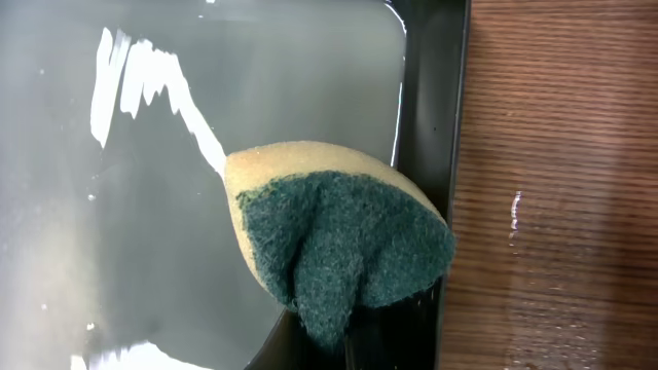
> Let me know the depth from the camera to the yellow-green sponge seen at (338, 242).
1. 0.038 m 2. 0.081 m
2. 0.081 m
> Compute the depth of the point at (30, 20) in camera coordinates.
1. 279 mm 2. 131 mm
2. 131 mm
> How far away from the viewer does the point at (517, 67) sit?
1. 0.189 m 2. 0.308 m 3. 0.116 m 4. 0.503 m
3. 0.116 m
